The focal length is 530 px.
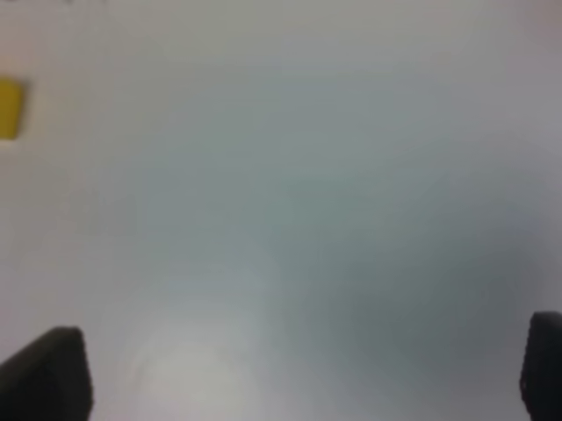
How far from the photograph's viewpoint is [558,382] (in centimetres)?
10.5

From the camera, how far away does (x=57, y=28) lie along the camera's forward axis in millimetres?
384

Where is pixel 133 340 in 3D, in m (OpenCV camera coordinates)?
(-0.093, 0.081, 0.340)

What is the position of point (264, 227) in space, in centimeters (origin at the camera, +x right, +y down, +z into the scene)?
(-1.0, 0.9, 35.0)

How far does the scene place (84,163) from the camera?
1.196 ft

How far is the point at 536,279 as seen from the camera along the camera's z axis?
13.13 inches

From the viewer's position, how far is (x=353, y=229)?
346mm

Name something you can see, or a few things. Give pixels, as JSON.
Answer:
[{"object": "yellow cube", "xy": [10, 107]}]

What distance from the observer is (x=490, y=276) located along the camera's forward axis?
1.100 feet

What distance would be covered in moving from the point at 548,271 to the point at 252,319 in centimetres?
18.8

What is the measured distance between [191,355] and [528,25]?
315mm

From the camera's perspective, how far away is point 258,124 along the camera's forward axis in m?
0.363

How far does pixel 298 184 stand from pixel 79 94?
6.57 inches

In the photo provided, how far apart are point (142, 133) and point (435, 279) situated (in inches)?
8.60

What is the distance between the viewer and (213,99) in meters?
0.368
